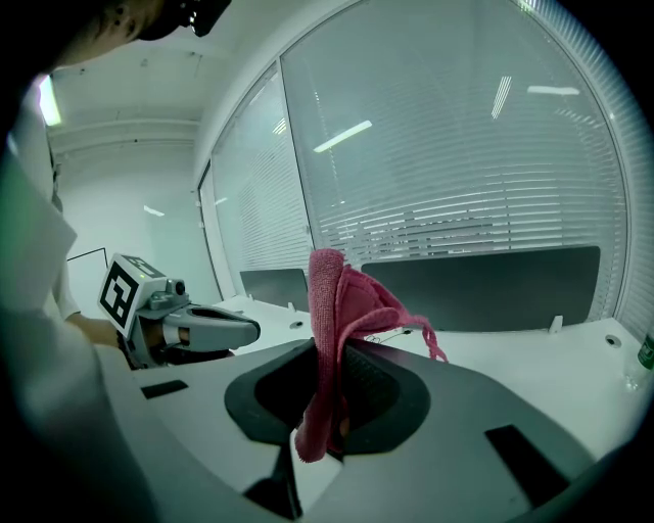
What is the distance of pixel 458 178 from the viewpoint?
32.3 centimetres

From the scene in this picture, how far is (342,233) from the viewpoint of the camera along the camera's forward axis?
23.37 inches

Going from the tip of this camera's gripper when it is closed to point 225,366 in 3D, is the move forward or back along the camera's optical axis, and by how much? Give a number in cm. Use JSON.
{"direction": "back", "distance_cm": 5.0}

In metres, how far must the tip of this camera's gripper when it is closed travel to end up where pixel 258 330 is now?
0.103

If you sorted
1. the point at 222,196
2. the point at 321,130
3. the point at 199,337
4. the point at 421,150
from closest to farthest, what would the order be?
the point at 199,337 → the point at 421,150 → the point at 321,130 → the point at 222,196

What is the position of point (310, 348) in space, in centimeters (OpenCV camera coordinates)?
(-1.3, 5.3, 8.9)

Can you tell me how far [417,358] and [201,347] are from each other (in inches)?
7.67

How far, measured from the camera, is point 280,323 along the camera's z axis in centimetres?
73.8

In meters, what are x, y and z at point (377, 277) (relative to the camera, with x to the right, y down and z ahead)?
(0.158, 0.043, 0.503)

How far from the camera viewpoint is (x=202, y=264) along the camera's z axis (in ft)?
6.471

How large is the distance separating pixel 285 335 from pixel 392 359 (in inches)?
25.63

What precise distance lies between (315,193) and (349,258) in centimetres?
31.6

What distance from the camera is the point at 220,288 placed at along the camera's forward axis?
2.116m

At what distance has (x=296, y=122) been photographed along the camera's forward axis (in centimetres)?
57.3

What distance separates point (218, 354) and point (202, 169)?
237.6 centimetres

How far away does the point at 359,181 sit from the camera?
19.72 inches

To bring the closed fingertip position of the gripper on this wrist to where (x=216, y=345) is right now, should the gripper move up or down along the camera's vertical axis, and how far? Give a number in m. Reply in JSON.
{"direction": "down", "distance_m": 0.036}

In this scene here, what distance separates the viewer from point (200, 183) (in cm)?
171.3

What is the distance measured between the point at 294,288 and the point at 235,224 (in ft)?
2.710

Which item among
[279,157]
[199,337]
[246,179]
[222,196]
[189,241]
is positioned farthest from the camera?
[189,241]

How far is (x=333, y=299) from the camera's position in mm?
102

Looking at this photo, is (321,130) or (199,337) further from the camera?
(321,130)

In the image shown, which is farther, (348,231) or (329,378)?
(348,231)

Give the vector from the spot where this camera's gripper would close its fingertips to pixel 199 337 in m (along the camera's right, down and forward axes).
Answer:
(-0.130, 0.024, 0.017)

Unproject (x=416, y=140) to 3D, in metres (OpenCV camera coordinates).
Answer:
(0.260, -0.376, 0.356)

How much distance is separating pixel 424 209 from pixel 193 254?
9.043 ft

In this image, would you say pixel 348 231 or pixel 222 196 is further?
pixel 222 196
